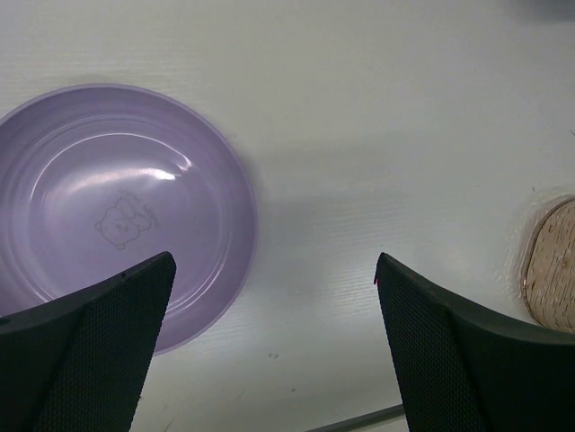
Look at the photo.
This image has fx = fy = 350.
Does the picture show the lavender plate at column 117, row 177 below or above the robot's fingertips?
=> above
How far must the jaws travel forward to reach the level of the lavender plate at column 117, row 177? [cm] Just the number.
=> 11.0
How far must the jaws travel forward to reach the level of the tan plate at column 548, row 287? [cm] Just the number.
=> 10.1
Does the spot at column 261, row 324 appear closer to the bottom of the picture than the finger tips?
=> yes
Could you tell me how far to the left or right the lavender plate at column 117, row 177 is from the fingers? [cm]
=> 12.4 left
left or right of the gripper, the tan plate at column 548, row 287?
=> right
